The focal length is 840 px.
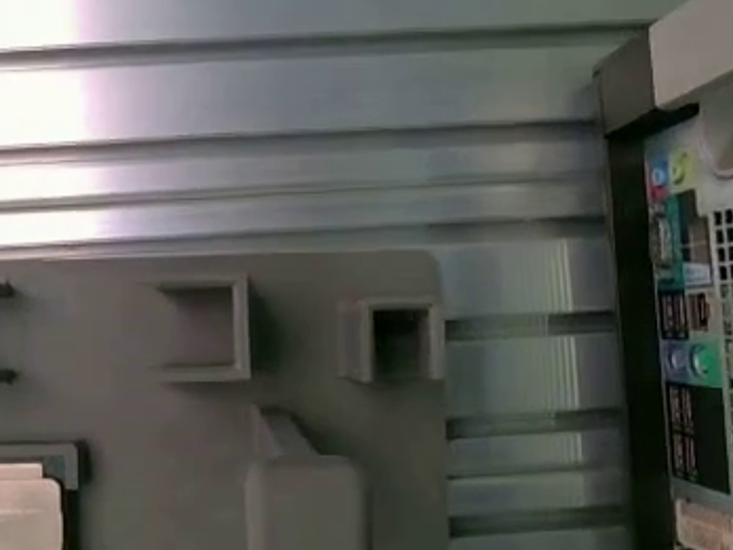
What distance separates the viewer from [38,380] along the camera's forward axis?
0.312 metres

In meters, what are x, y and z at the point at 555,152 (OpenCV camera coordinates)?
(0.076, -0.050, 0.360)

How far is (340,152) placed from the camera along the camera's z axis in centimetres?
34.5

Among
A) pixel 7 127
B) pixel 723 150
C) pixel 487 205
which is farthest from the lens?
pixel 487 205

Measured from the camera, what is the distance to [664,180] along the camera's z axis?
331mm

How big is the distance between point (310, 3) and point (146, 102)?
79mm

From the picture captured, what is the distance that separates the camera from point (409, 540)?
0.334 meters

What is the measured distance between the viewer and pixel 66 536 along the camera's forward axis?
300 mm

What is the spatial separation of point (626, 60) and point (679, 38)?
1.35 inches

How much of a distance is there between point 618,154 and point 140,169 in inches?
7.42

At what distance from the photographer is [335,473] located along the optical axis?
192 millimetres

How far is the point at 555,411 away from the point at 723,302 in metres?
0.083

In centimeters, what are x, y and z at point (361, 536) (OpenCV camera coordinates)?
(-0.1, 6.0, 19.1)

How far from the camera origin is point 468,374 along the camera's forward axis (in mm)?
348

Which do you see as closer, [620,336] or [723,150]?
[723,150]

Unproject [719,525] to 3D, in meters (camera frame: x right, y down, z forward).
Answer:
(0.123, 0.088, 0.310)

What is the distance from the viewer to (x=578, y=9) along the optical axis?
0.364 meters

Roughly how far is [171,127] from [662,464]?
23.4 cm

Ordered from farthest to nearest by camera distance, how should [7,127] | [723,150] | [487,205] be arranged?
[487,205] > [7,127] > [723,150]

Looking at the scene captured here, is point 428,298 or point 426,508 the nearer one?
point 428,298

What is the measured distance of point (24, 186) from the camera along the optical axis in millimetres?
322

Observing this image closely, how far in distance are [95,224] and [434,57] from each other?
154 millimetres

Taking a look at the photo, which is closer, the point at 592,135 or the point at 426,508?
the point at 426,508
